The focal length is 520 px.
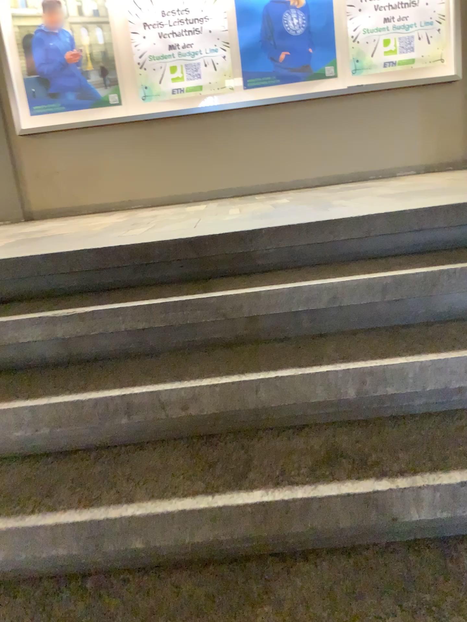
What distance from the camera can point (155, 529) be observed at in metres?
1.12

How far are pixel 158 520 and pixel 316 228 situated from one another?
1149mm

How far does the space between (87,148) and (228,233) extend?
3.33 m

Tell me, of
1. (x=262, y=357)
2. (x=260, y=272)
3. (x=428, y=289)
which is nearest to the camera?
(x=262, y=357)

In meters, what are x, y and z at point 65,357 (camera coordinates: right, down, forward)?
(-0.53, 0.17, 1.63)

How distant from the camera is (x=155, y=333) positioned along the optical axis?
5.30ft

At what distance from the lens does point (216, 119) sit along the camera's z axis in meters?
4.71

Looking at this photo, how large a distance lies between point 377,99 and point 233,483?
14.3 feet

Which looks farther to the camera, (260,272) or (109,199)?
(109,199)

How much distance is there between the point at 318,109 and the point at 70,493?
4.27 m

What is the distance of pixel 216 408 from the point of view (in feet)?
4.50

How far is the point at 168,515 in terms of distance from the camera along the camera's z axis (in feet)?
3.68

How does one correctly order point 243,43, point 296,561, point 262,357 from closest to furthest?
point 296,561
point 262,357
point 243,43

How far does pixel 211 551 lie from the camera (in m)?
1.15

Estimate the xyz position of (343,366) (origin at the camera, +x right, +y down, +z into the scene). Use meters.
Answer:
(0.29, 0.16, 1.34)

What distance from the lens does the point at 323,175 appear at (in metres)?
4.82

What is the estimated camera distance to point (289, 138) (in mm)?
4734

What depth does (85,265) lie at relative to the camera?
6.01 feet

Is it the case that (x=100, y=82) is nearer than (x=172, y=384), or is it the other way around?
(x=172, y=384)

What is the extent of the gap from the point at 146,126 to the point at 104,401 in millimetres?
3878

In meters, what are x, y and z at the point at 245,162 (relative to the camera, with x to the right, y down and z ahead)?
(0.12, -1.32, 4.80)

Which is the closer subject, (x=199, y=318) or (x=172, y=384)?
(x=172, y=384)

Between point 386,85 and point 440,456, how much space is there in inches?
161
